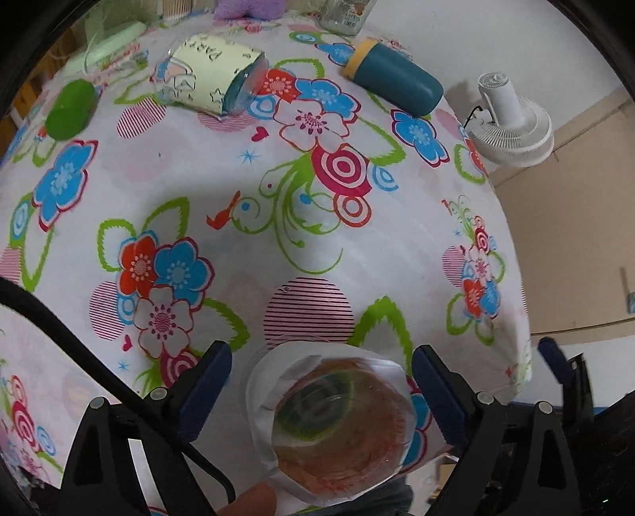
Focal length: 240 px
From where the picture was taken, pixel 462,340 is about 18.3cm away.
Ranking pixel 402,109 and pixel 178,133 by depth, the farther comes out as pixel 402,109.
The distance between the lens and pixel 333,91 is 20.5cm.
Going straight from pixel 120,184 to pixel 333,91 covers 22.3cm.
The distance from the camera to pixel 250,461 is 11.9cm.
The distance between the camera and pixel 249,285 comes out to 14.4cm.
The distance between the lens and pixel 120,184 is 12.8cm.
